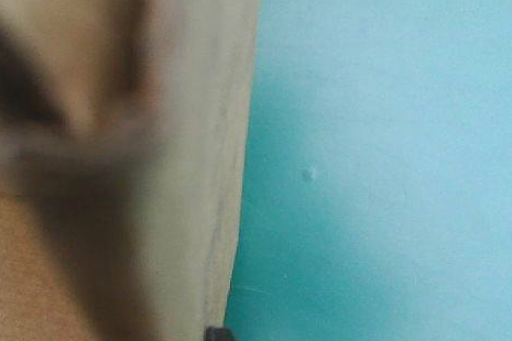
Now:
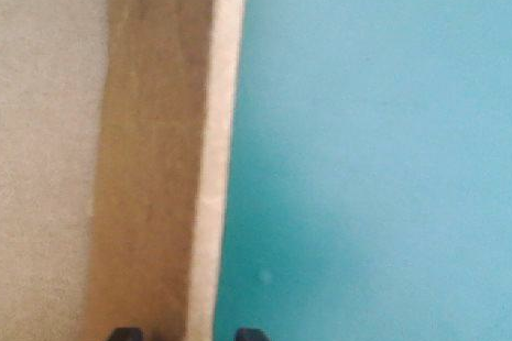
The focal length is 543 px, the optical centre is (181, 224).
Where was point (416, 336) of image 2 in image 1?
[460, 215]
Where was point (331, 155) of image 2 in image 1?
[383, 48]
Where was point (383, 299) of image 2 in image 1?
[429, 181]
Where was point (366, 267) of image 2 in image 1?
[412, 151]
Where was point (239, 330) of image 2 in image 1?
on the gripper
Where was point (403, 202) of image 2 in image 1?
[449, 90]
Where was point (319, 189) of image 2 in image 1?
[371, 79]
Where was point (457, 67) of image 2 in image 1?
out of view
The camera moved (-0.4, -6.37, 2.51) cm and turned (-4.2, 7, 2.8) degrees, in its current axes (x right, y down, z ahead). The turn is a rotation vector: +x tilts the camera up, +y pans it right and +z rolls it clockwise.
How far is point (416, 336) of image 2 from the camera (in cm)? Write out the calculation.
Match in image 1: (460, 215)
Lens distortion: small
Corrected for the turn = (460, 215) rotated by (4.2, -7, -2.8) degrees = (380, 165)
Shift in y = 165 - 336 = -171 px
Pixels from centre = 165 - 224 = -59 px
Depth = (focal length · move down - pixels from centre · move ahead) / shift = (543 · (-6.37) - (-59) · 2.51) / (-171) = (-3458.91 - (-148.09)) / (-171) = -3310.82 / (-171) = 19.4 cm
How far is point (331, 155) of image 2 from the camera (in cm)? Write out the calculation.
Match in image 1: (383, 48)
Lens distortion: small
Corrected for the turn = (383, 48) rotated by (4.2, -7, -2.8) degrees = (305, 2)
Shift in y = 2 - 155 = -153 px
Pixels from centre = 2 - 224 = -222 px
Depth = (focal length · move down - pixels from centre · move ahead) / shift = (543 · (-6.37) - (-222) · 2.51) / (-153) = (-3458.91 - (-557.22)) / (-153) = -2901.69 / (-153) = 19.0 cm
